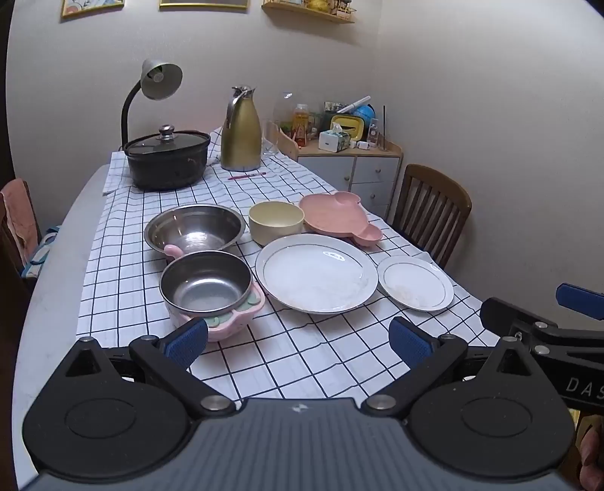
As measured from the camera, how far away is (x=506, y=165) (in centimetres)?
83.3

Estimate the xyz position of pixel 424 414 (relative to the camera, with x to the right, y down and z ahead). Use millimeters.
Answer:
(28, 37, 51)

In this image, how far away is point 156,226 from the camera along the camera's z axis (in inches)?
19.65

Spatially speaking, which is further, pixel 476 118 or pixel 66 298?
pixel 476 118

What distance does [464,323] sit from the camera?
0.422 meters

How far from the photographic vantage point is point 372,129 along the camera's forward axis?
1.328m

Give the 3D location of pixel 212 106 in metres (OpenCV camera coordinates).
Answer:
(-0.382, -0.645, 1.098)

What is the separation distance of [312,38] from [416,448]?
59.43 inches

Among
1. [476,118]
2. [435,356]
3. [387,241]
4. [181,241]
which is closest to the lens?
[435,356]

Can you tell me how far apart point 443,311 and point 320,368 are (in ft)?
0.832

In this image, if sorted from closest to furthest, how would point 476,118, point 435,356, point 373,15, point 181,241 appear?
1. point 435,356
2. point 181,241
3. point 476,118
4. point 373,15

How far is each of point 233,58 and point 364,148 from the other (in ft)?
2.461

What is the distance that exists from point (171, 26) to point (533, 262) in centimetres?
172.6

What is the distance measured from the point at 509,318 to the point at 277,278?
0.385 meters

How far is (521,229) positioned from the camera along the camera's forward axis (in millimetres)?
830

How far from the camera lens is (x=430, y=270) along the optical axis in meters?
0.537

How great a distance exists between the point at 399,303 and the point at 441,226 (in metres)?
0.842

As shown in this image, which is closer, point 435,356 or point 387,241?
point 435,356

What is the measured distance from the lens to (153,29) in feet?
2.543

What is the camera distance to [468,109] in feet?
2.989

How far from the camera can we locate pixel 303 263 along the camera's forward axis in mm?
522

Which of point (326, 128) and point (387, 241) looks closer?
point (387, 241)

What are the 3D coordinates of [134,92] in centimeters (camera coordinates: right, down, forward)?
(-57.6, -55.7, 75.0)
